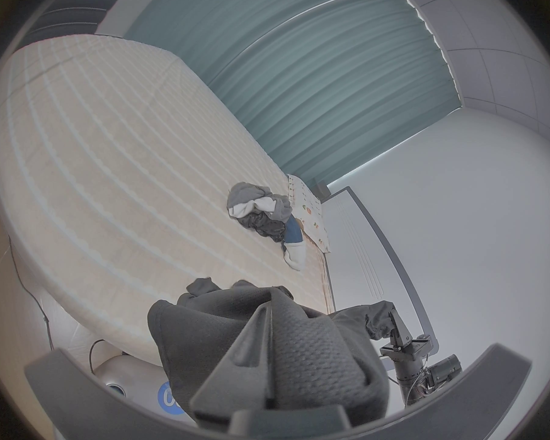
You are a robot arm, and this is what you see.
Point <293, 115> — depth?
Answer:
I'd say 1.420 m.
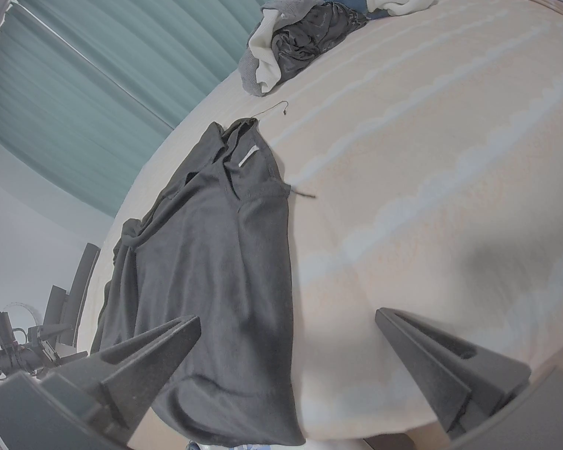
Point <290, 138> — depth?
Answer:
I'd say 0.189 m.
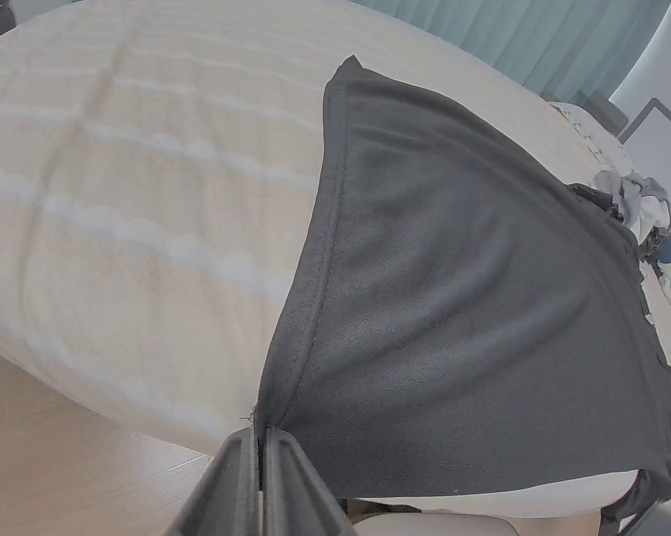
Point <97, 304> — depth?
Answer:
I'd say 0.099 m.
